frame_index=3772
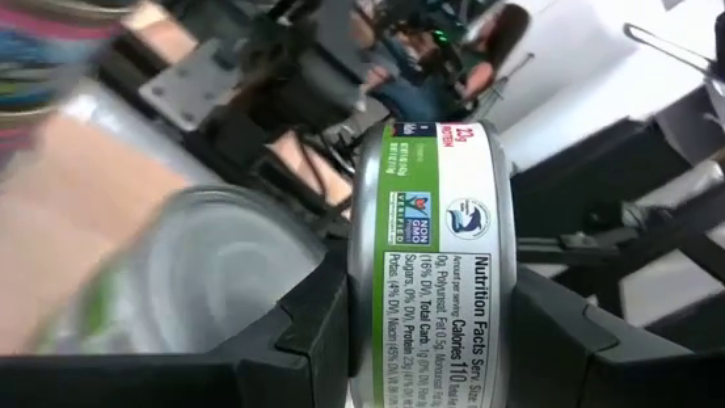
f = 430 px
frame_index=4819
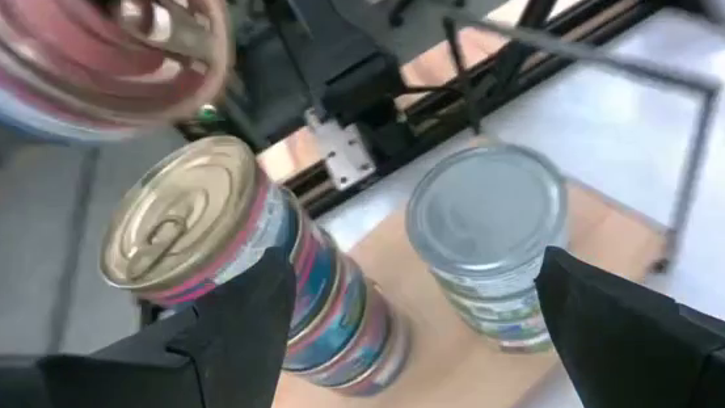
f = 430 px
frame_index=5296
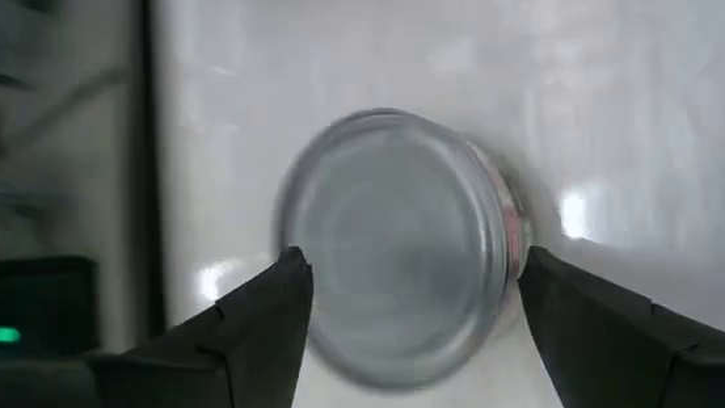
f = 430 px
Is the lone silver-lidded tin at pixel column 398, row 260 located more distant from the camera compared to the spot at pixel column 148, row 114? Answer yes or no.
no
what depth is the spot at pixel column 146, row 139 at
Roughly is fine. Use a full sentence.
The z-distance from the camera to the spot at pixel column 146, row 139 is 26 cm.
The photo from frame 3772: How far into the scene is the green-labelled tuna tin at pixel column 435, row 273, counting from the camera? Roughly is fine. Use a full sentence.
The z-distance from the camera to the green-labelled tuna tin at pixel column 435, row 273 is 8 cm.
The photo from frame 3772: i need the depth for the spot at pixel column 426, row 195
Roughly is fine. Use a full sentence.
Seen from the camera, the spot at pixel column 426, row 195 lies at a depth of 9 cm.
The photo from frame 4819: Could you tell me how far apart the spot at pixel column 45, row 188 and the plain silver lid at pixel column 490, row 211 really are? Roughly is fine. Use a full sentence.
A straight line from the spot at pixel column 45, row 188 to the plain silver lid at pixel column 490, row 211 would be 321 cm long.
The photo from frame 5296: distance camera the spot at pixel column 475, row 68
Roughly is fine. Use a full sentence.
The z-distance from the camera to the spot at pixel column 475, row 68 is 15 cm.
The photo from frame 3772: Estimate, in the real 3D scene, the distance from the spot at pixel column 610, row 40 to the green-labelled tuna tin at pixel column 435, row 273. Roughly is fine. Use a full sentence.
The spot at pixel column 610, row 40 and the green-labelled tuna tin at pixel column 435, row 273 are 411 cm apart.
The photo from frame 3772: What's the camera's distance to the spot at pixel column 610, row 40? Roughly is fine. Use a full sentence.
From where the picture was taken, the spot at pixel column 610, row 40 is about 338 cm away.
